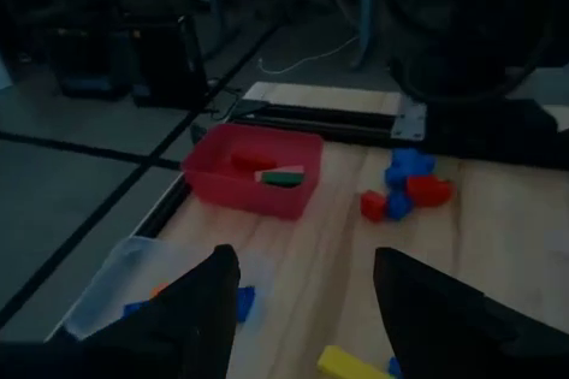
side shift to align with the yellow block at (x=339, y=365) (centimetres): right by 5.0
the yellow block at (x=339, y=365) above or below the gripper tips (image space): below
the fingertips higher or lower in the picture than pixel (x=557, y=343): higher
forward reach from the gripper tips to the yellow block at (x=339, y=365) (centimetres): 20.4
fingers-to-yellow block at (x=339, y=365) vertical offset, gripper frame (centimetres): down by 22.5
